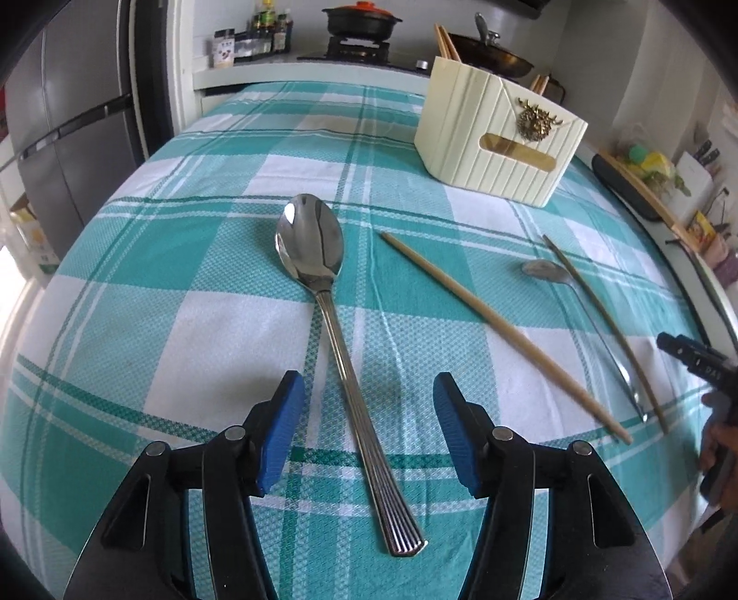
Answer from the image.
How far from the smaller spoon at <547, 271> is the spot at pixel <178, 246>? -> The spot at pixel <178, 246> and the smaller spoon at <547, 271> are 10.6 inches apart.
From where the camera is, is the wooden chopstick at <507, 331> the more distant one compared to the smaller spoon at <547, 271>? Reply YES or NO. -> NO
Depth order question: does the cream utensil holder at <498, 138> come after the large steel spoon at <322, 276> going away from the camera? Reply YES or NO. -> YES
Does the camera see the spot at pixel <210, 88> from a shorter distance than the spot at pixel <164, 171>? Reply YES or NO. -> NO
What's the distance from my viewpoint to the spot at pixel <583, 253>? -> The camera's distance to the spot at pixel <583, 253> comes out to 9.6 inches.
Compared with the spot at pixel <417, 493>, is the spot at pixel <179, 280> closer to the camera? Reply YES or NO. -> NO
